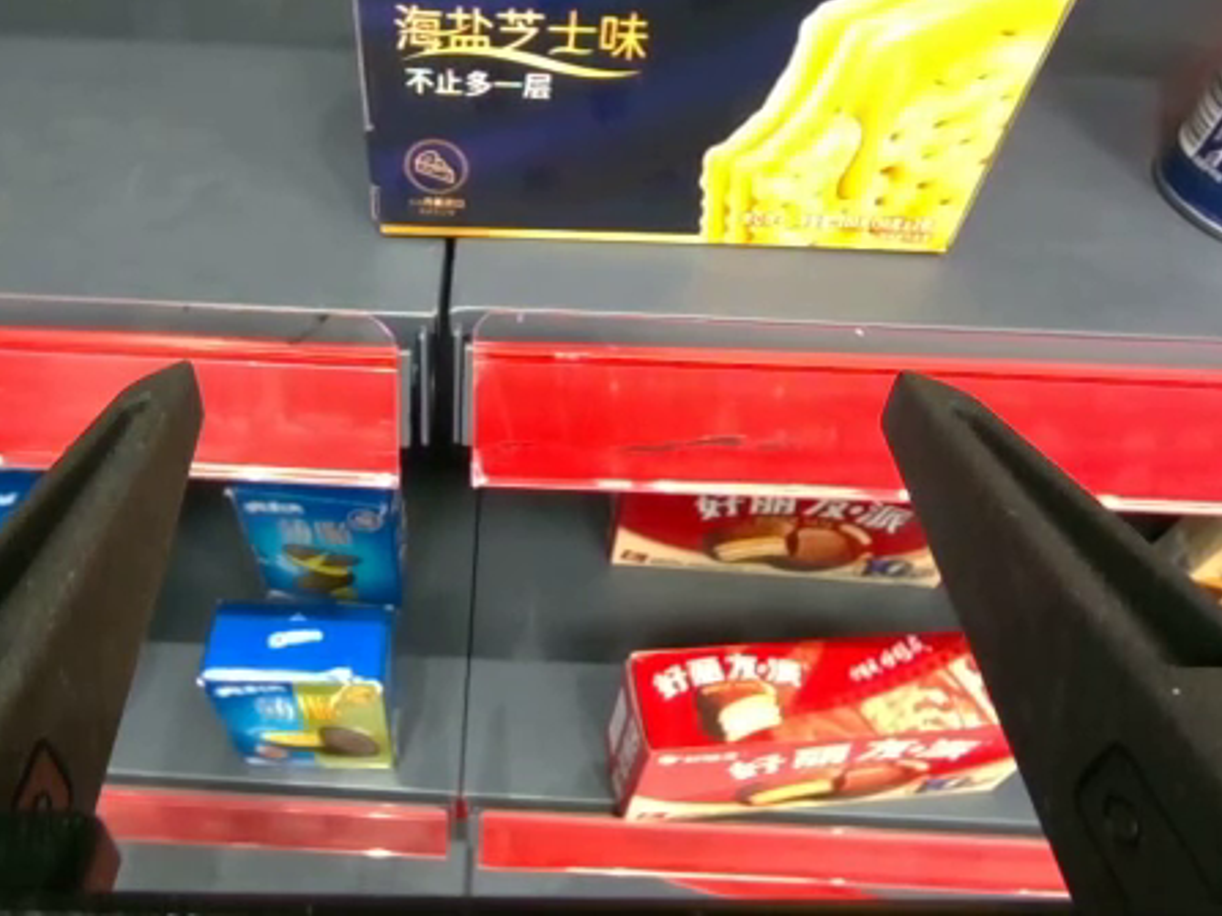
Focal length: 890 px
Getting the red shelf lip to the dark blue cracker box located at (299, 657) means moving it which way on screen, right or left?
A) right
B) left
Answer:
B)
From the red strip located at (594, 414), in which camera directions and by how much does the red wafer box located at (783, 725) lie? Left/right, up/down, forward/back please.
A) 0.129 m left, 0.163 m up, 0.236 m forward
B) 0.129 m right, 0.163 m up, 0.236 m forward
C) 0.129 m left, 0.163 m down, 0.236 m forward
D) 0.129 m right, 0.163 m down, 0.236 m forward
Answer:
D)
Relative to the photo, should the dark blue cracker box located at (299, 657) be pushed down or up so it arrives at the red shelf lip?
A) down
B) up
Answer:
A)
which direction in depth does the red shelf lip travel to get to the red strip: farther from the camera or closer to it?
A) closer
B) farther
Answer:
A)
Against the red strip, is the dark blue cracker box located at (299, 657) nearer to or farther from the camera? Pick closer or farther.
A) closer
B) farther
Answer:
B)
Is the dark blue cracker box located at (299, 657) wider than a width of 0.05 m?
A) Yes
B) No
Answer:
A)
